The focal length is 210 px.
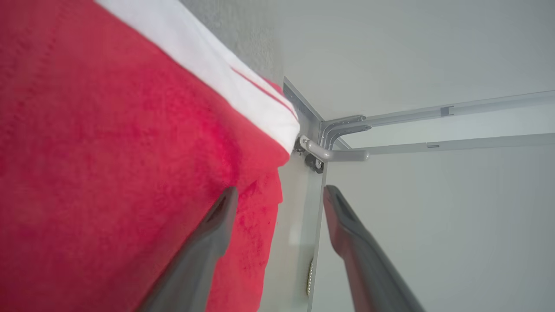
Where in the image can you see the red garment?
(109, 152)

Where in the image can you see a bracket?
(328, 136)

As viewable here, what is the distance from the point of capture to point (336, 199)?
0.297ft

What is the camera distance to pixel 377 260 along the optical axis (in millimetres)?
63
